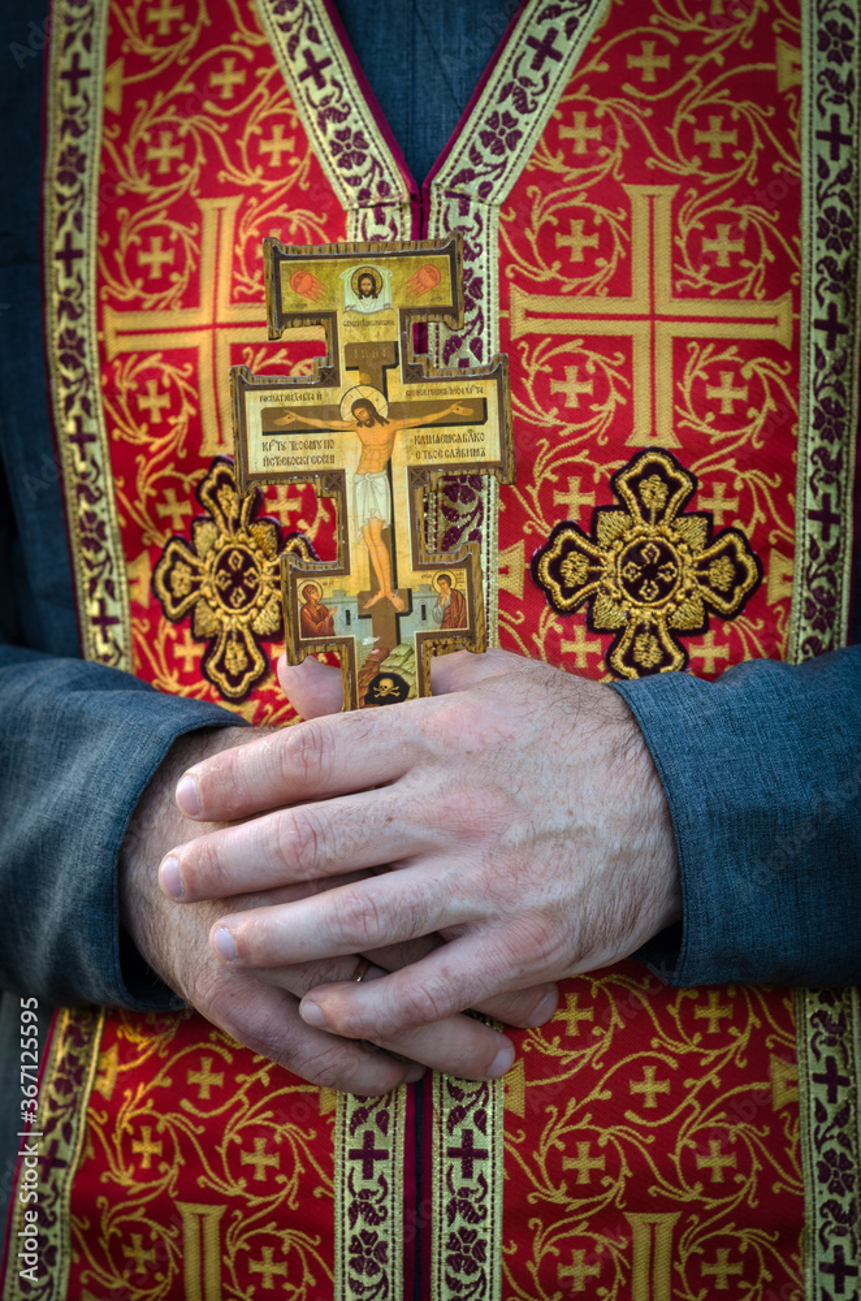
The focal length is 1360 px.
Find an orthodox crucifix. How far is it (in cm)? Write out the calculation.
Location: (375, 456)
Endpoints: (359, 245), (390, 701)
Apparent size = √((390 − 359)² + (701 − 245)²) = 457 px
Physical size ≈ 15.6 cm
Depth = focal length × physical size ÷ apparent size = 1360 × 15.6 ÷ 457 = 46.4 cm
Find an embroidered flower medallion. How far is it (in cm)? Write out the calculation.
Location: (228, 582)
Endpoints: (223, 457), (230, 699)
Apparent size = √((230 − 223)² + (699 − 457)²) = 242 px
Physical size ≈ 9.5 cm
Depth = focal length × physical size ÷ apparent size = 1360 × 9.5 ÷ 242 = 53.4 cm
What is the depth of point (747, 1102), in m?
0.499
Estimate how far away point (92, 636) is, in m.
0.571
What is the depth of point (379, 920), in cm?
43.0
